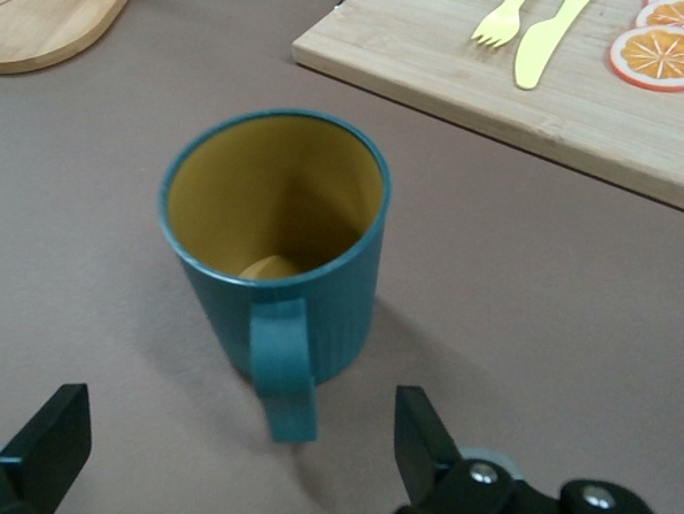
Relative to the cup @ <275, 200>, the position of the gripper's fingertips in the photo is lower.
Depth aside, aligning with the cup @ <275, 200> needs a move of 0.4 inches right and 2.5 inches up.
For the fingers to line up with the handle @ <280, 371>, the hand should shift 0.5 inches right.
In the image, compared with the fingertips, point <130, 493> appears lower.
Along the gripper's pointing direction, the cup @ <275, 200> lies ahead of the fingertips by 3.3 inches.
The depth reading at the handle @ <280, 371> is 6.2 inches.
